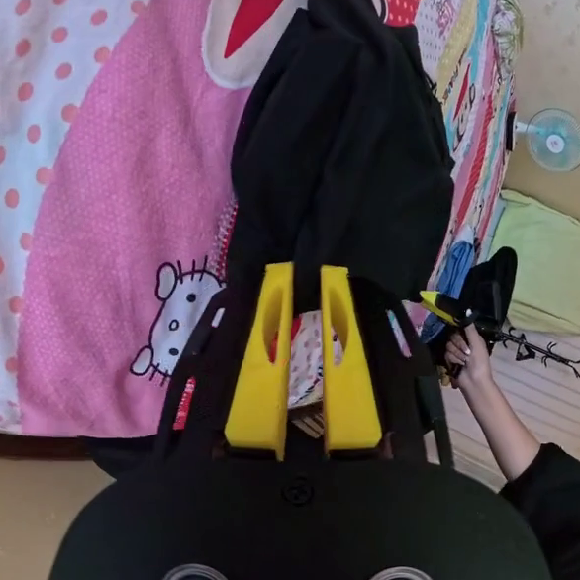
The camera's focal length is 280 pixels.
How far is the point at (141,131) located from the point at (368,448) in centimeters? Roughly 15 centimeters in a straight line.
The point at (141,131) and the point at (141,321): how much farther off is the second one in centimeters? About 3 centimeters.
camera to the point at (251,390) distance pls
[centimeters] Maybe 7 centimeters.
